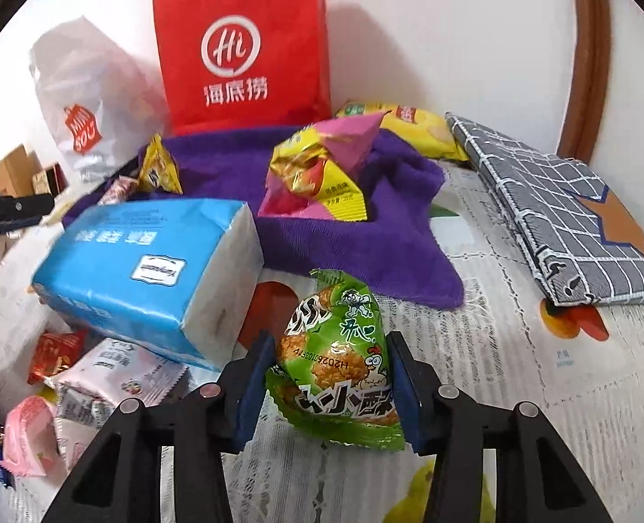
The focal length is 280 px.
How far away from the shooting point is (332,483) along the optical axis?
94 millimetres

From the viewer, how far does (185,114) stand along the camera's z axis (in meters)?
0.325

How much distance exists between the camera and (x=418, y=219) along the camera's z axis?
7.97 inches

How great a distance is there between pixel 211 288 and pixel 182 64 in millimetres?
345

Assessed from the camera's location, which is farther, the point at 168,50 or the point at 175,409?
the point at 168,50

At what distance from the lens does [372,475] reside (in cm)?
9.5

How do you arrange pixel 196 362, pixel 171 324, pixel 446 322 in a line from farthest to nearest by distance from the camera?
pixel 446 322 → pixel 196 362 → pixel 171 324

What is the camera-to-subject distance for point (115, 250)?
4.73 inches

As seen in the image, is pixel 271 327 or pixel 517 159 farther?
pixel 517 159

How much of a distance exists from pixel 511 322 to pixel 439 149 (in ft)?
0.816

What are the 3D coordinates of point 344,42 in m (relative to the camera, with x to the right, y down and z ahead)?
(0.031, -0.339, 0.336)

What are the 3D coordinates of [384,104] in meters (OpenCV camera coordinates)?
(0.089, -0.227, 0.353)

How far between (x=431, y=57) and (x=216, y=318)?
1.510 feet

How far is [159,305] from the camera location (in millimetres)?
100

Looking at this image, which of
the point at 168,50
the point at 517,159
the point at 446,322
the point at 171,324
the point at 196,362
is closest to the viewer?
the point at 171,324

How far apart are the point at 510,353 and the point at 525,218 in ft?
0.370

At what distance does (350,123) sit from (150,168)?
8.68 inches

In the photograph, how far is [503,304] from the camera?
0.157m

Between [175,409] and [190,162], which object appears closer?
[175,409]

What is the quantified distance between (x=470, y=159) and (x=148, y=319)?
351 millimetres

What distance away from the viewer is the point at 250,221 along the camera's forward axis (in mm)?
160

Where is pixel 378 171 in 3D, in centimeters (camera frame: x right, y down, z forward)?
(4.4, -7.1, 21.0)

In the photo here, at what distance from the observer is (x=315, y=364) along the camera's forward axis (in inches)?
3.80
